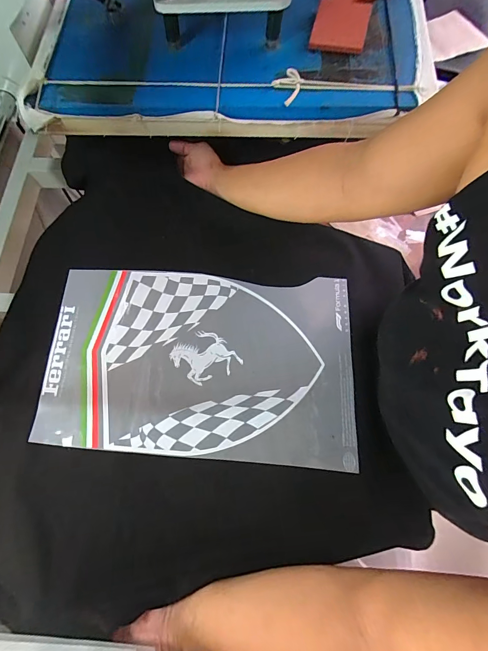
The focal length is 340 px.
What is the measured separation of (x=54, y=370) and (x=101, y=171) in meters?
0.338

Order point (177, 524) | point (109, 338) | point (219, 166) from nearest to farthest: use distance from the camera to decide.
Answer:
point (177, 524), point (109, 338), point (219, 166)

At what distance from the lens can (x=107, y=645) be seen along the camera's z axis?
338 mm

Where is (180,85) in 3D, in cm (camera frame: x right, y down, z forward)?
(-9.7, -35.3, 46.9)

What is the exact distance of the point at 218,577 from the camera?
0.388 metres

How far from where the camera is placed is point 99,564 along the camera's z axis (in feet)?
1.260

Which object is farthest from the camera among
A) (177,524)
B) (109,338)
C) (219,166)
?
(219,166)

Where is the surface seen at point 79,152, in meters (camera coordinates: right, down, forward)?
(-0.284, -0.295, 0.526)

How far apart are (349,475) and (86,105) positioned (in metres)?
0.623

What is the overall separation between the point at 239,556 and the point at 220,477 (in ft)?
0.278

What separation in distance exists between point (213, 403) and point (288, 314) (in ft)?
0.553

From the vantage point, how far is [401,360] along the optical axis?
0.385 m

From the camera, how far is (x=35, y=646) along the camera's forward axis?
1.086 ft

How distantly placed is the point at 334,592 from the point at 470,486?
17.0 centimetres

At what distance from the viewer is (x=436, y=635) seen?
0.237 meters

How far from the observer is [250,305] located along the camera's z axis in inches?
19.81

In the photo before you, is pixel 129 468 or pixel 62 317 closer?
pixel 129 468

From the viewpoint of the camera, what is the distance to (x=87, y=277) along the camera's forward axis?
503mm

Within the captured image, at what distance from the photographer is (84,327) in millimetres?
483

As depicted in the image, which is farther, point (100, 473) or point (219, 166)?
point (219, 166)

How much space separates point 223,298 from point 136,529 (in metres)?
0.321

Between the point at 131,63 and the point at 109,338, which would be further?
the point at 131,63

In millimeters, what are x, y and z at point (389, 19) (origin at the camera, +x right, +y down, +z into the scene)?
(214, -468, 523)
